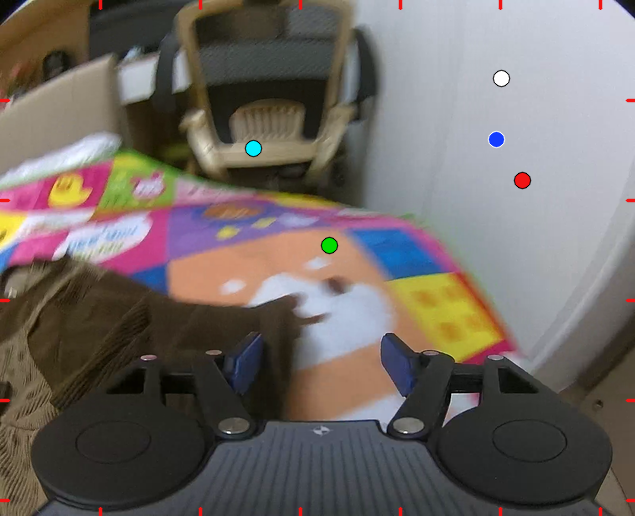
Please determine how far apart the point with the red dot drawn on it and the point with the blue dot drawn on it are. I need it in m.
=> 0.079 metres.
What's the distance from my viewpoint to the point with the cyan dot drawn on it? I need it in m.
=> 0.747 metres.
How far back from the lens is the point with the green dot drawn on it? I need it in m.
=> 0.292 metres.
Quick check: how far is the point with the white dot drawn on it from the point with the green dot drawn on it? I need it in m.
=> 0.351 metres.
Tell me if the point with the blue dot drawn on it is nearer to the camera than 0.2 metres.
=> Nope.
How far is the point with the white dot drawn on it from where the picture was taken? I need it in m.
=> 0.301 metres.
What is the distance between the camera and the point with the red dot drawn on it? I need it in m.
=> 0.322 metres.
